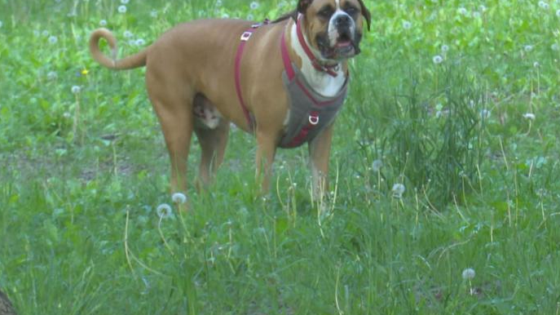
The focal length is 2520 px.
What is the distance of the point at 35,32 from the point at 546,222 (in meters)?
12.6

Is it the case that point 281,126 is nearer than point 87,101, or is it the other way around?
point 281,126

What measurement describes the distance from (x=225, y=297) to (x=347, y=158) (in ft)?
8.28

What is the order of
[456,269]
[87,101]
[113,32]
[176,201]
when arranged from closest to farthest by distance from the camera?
[456,269]
[176,201]
[87,101]
[113,32]

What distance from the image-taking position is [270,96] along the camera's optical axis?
1234 centimetres

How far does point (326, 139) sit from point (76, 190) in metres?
1.61

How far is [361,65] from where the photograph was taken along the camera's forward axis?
1764 centimetres

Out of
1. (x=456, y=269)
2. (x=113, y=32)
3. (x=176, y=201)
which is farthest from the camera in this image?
(x=113, y=32)

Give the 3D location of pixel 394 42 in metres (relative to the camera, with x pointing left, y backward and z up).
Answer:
(-0.88, -19.36, 0.89)

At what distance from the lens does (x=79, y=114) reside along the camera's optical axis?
1714cm

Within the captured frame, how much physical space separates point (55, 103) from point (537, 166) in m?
6.16

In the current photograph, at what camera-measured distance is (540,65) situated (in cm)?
1740

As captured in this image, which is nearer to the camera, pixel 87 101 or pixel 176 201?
pixel 176 201

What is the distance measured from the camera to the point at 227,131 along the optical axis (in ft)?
46.5

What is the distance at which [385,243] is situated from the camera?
30.3 ft

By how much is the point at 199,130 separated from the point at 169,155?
30.1 inches

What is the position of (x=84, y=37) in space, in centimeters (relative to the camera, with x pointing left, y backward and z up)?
(166, -2131, 102)

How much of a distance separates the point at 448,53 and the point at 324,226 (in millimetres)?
8538

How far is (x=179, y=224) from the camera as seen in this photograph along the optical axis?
35.0 ft

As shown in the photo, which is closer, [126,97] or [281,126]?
[281,126]

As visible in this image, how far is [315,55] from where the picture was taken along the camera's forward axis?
39.8 feet

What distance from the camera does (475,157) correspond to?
1205cm

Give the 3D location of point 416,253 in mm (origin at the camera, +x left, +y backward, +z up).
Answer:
(-504, -9266, -352)
